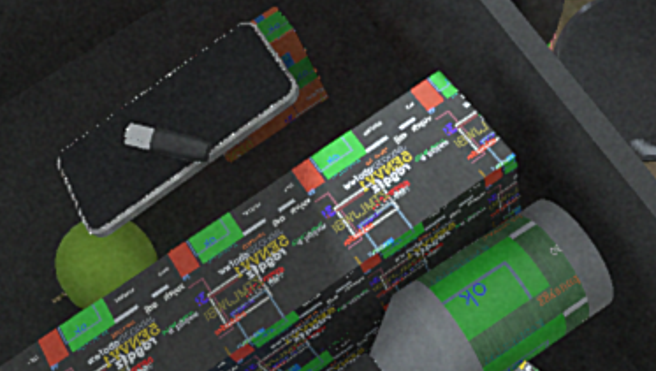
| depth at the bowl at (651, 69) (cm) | 63.3 |
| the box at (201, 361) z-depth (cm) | 41.7 |
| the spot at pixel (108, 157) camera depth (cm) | 57.4 |
